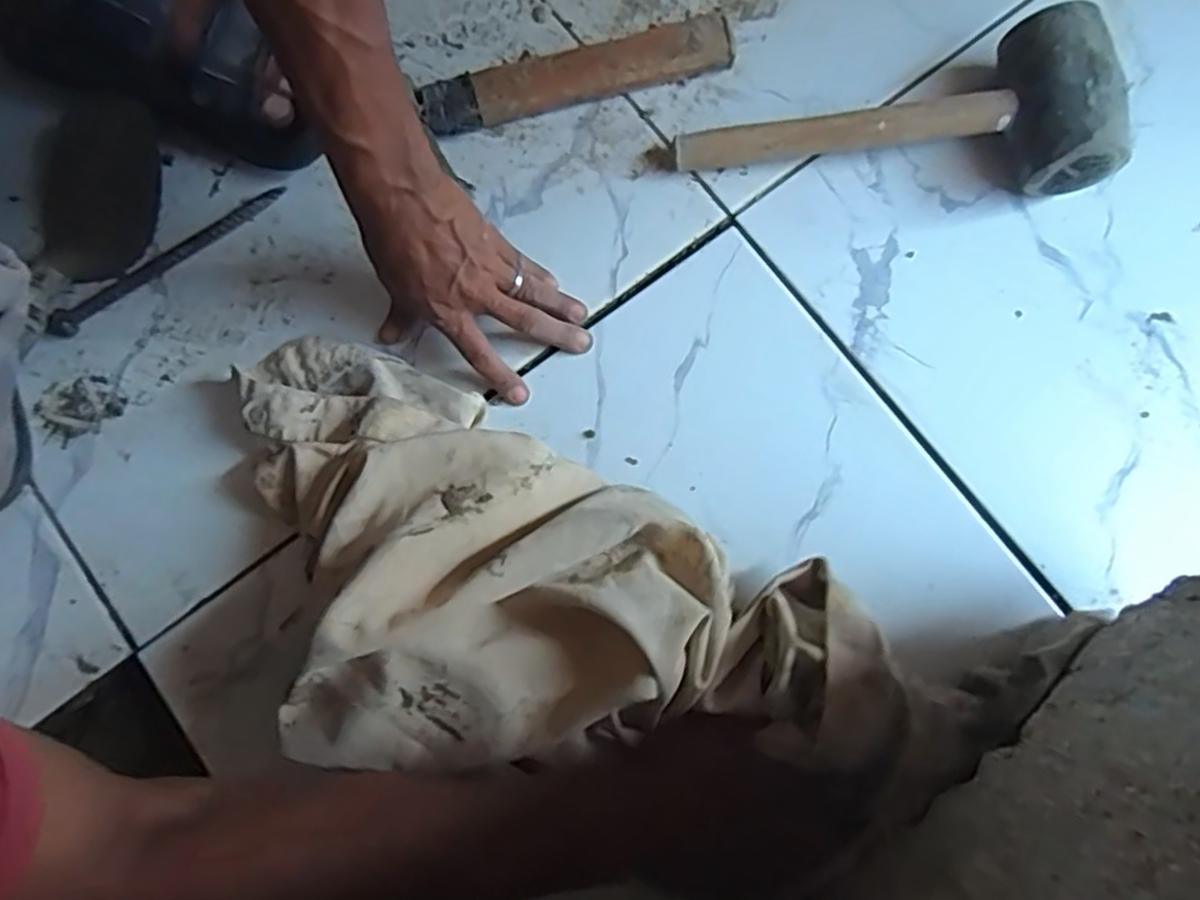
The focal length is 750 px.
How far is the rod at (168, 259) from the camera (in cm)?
52.6
